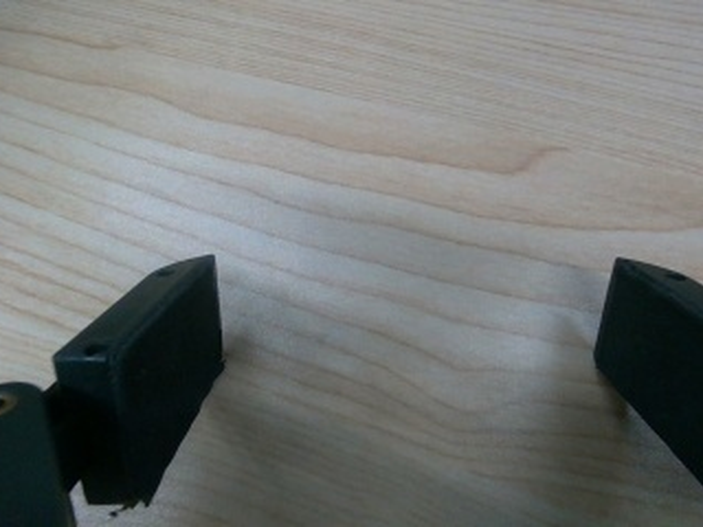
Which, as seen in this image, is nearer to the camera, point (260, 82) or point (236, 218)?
point (236, 218)

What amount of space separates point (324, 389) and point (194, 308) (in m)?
0.034

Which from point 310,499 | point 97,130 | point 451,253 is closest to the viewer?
point 310,499

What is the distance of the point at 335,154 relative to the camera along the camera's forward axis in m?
0.127

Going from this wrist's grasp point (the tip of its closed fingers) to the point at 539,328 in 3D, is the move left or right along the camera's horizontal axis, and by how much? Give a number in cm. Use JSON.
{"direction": "right", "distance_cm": 3.0}

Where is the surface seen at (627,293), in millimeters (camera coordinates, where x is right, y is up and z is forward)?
(47, -5, 80)

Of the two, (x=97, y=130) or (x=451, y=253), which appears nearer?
(x=451, y=253)

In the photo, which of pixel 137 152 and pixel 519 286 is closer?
pixel 519 286

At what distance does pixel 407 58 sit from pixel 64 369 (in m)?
0.125

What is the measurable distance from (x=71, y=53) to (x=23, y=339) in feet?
0.307

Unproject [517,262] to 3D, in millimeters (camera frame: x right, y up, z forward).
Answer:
(39, 0, 111)

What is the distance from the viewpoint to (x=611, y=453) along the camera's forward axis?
0.091 m

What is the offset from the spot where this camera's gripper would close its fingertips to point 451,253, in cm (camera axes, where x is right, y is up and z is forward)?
(1.2, 0.9, 0.0)

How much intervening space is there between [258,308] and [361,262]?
26 mm

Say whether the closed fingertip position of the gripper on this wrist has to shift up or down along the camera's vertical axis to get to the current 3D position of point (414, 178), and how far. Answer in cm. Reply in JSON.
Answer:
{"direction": "up", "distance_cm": 2.8}

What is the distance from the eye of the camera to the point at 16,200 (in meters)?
0.123

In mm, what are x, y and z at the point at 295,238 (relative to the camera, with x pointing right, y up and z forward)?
(-13, 6, 115)

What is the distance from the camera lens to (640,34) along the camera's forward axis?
0.147 metres

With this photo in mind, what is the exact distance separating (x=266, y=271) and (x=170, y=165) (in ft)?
0.139

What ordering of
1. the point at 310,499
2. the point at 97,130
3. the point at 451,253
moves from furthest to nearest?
the point at 97,130
the point at 451,253
the point at 310,499

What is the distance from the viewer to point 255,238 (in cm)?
11.6

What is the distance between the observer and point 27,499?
45 mm

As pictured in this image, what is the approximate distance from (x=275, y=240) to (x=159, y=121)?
53 millimetres

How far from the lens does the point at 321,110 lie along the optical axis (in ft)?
0.442

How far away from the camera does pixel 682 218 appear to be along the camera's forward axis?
0.115 m

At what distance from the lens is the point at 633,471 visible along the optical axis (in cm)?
9.0

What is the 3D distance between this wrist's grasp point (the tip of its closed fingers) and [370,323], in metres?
0.012
